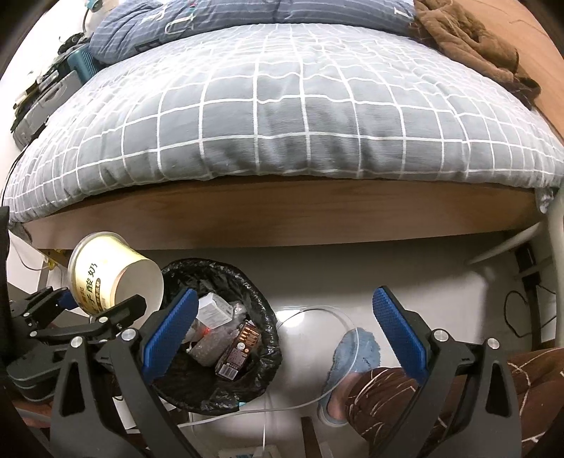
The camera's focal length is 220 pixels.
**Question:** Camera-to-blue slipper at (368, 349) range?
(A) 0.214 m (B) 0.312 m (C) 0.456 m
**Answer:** C

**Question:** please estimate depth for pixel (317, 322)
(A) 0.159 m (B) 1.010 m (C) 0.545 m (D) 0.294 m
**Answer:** C

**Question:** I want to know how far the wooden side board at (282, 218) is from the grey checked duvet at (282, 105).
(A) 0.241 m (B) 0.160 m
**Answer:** B

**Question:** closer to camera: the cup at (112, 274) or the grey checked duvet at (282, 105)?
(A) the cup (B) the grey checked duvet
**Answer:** A

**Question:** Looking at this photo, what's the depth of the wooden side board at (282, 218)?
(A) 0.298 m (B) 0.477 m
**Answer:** A

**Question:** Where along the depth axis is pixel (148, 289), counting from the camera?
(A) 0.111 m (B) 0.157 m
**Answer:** B

